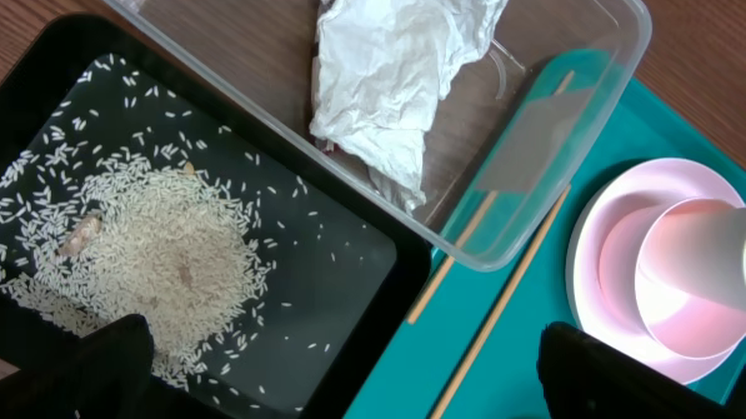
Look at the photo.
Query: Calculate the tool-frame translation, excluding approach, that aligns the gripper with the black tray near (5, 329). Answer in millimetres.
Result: left: 205 mm, down: 106 mm
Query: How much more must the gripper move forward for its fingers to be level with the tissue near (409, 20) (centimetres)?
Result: about 20.7 cm
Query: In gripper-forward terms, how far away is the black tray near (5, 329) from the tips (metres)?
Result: about 0.109 m
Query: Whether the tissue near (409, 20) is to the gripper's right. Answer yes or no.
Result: yes
